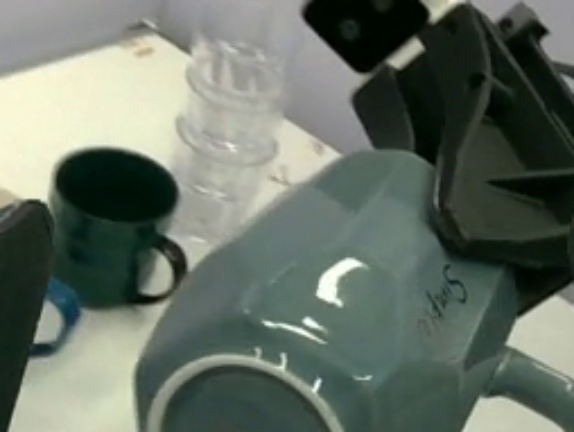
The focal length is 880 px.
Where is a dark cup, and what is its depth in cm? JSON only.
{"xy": [114, 200], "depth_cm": 65.4}
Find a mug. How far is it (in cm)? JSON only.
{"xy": [324, 358], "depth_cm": 17.2}
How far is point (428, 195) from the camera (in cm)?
23.5
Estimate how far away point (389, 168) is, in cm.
24.1
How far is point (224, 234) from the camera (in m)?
0.73
